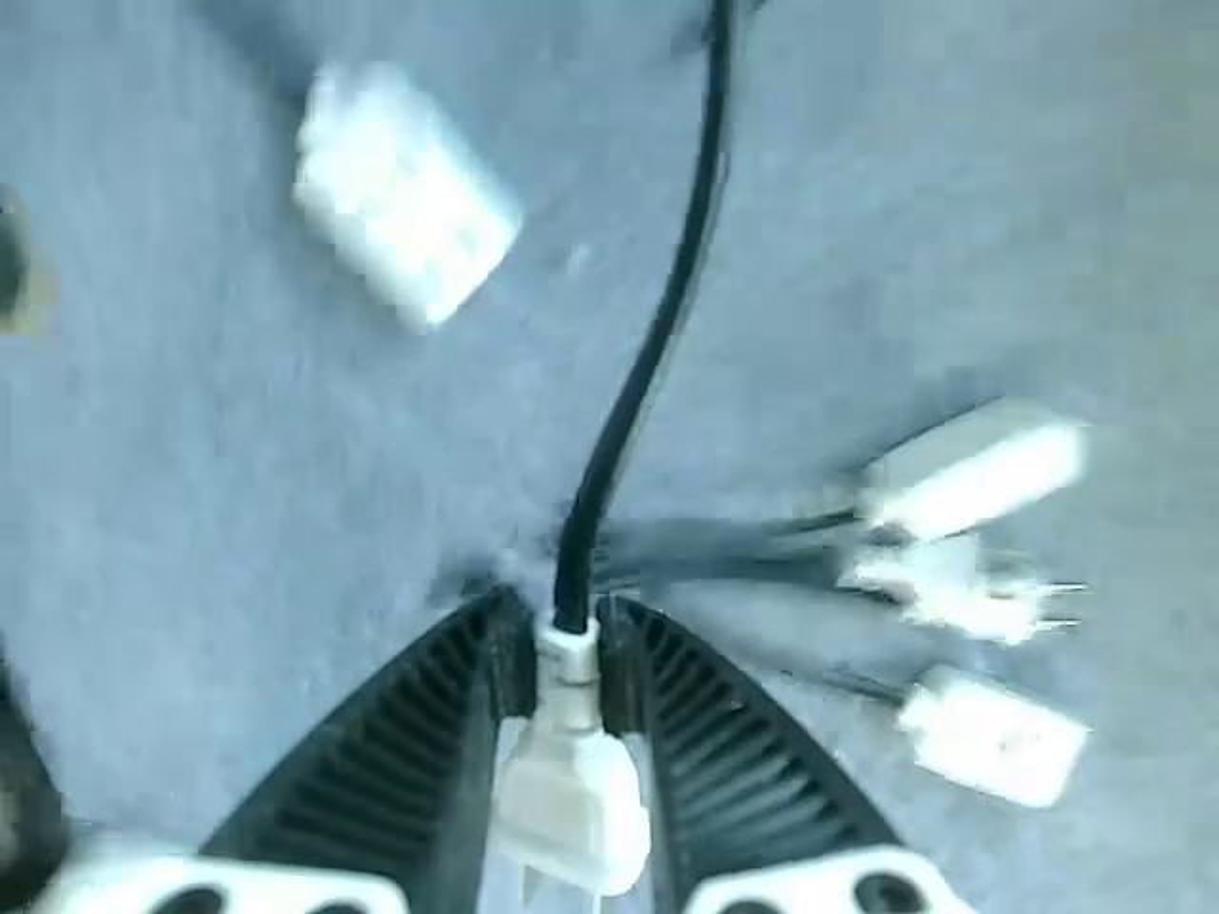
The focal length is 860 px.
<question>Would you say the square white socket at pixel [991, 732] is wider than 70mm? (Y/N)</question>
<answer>N.</answer>
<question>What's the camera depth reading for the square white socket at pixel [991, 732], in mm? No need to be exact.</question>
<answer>266</answer>
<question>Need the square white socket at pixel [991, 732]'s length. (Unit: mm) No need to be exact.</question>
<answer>56</answer>
